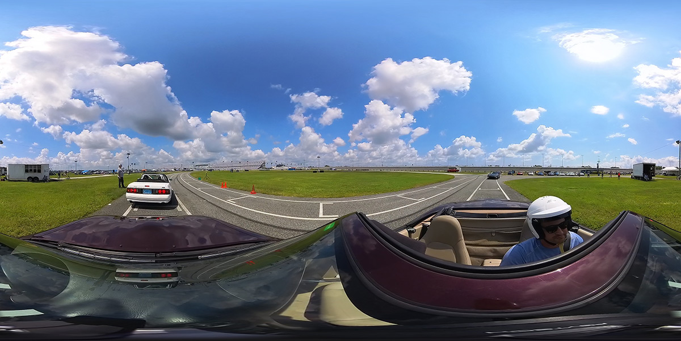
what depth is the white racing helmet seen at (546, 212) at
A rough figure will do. Measured from the camera, the white racing helmet seen at (546, 212) is 185 centimeters away.
